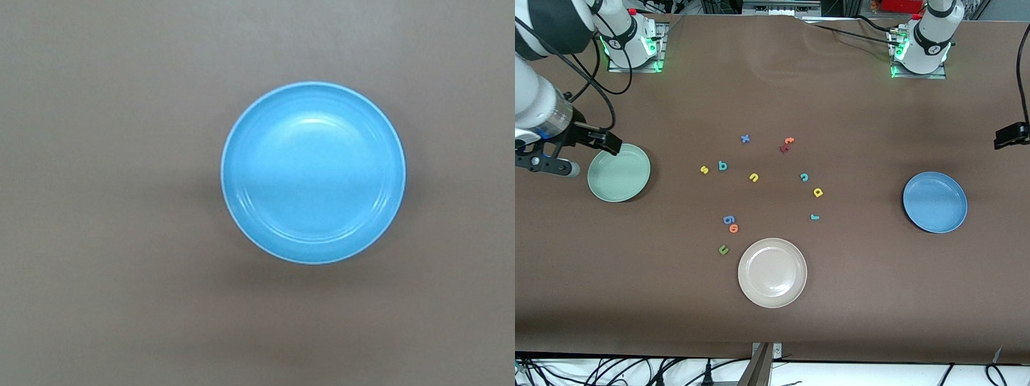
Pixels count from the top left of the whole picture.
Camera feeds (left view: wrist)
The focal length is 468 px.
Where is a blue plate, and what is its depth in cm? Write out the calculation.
Location: (314, 171)
Endpoints: (220, 173), (406, 173)
Size in pixels = 406 - 220 = 186 px
Real size: about 19.8 cm
Depth = focal length * real size / size in pixels = 468 * 19.8 / 186 = 49.8 cm
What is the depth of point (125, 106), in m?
0.499
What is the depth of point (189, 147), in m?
0.512
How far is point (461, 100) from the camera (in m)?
0.499
